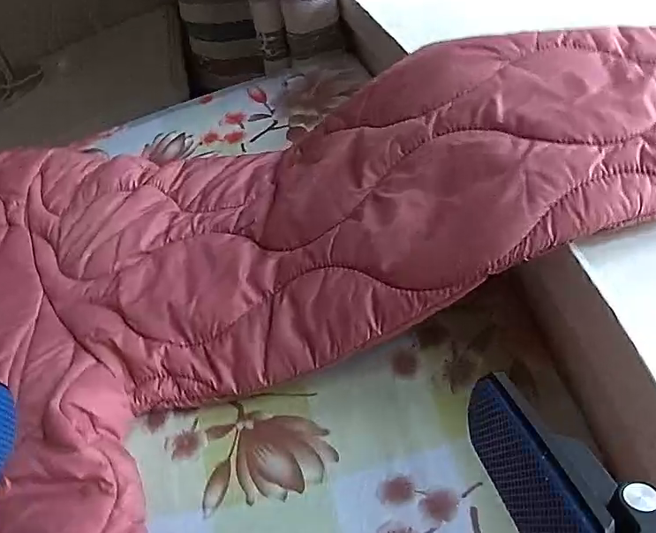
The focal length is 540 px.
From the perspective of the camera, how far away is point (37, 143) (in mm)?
757

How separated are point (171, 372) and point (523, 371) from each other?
170 mm

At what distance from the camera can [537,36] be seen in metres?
0.254

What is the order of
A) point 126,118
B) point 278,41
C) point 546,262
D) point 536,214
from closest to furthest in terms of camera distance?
point 536,214 < point 546,262 < point 278,41 < point 126,118

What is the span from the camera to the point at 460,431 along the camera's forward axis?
0.773 feet

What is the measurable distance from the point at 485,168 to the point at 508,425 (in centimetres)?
13.9

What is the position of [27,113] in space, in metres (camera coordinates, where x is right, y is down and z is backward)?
(-0.527, -0.271, -0.835)

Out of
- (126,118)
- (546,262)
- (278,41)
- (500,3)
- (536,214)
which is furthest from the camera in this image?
(126,118)

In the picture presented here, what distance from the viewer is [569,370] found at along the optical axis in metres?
0.233

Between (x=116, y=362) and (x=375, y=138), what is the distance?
6.85 inches

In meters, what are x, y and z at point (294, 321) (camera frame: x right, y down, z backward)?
(-0.015, 0.024, -0.241)

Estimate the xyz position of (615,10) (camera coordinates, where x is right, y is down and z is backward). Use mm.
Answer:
(205, -168, -308)

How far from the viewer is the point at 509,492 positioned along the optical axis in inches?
3.66

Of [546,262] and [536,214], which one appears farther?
[546,262]

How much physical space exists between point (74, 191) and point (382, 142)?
0.762 feet

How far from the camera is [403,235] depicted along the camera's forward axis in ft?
0.733

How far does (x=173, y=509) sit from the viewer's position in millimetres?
231

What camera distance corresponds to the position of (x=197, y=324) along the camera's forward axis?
26.2 centimetres

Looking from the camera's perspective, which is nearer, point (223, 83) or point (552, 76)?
point (552, 76)

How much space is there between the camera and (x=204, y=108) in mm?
440

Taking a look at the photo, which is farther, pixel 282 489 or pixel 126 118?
pixel 126 118

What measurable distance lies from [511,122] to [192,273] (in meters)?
0.177

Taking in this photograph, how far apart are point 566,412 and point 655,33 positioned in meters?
0.203
